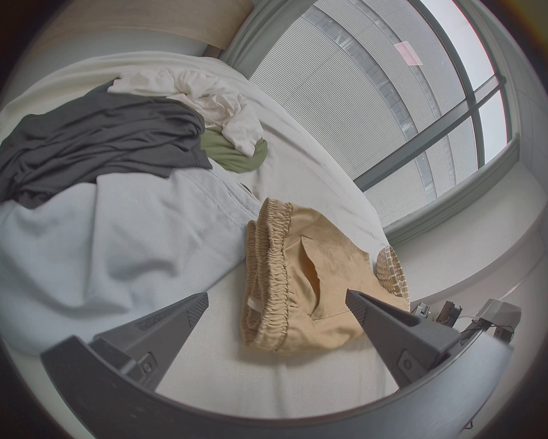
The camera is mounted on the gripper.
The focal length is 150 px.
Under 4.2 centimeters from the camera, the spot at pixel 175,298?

No

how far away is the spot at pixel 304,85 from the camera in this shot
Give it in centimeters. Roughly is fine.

Roughly 82 centimeters

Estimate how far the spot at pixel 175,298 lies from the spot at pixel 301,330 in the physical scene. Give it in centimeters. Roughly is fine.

Roughly 12 centimeters

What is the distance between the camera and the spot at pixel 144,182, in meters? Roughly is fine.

Roughly 0.11 meters

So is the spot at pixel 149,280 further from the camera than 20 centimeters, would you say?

No

